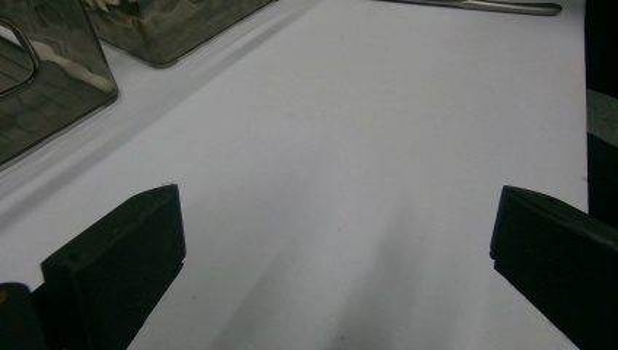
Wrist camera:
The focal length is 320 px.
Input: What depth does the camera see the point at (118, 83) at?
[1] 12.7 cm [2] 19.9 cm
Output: [2] 19.9 cm
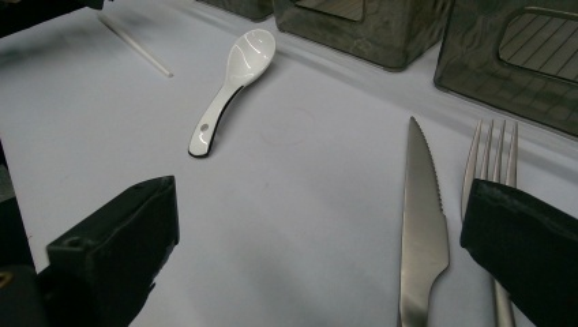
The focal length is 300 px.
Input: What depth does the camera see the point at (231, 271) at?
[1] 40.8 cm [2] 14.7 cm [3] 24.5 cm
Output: [2] 14.7 cm
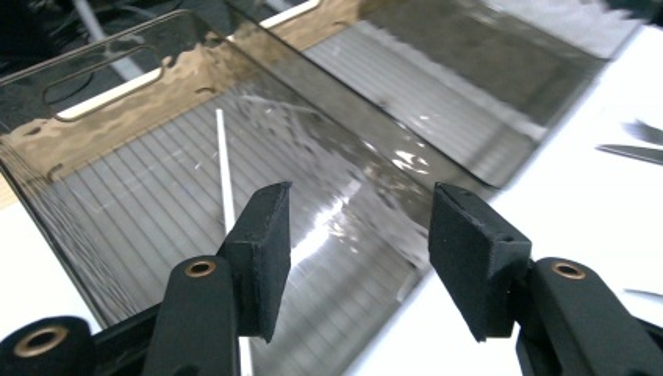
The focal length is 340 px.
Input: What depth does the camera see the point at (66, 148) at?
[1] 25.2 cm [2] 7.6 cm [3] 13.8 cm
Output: [1] 25.2 cm
